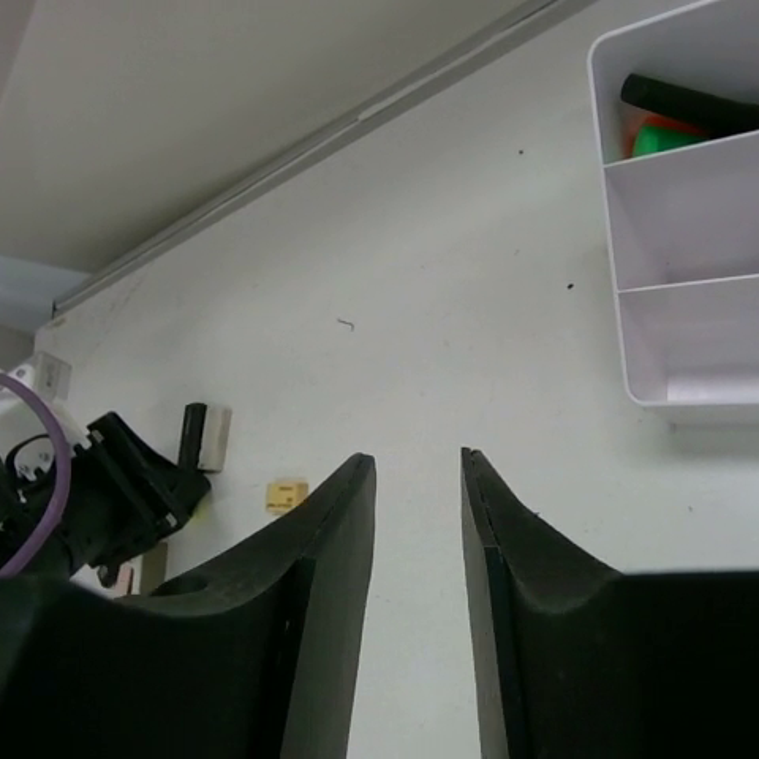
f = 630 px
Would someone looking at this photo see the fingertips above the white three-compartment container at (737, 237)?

No.

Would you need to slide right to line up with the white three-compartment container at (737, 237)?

Yes.

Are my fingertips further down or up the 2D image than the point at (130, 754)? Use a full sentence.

The fingertips are further up in the 2D image.

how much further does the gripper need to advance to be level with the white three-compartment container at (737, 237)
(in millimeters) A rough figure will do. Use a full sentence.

The remaining forward travel before the fingers are even with the white three-compartment container at (737, 237) is 175 millimeters.

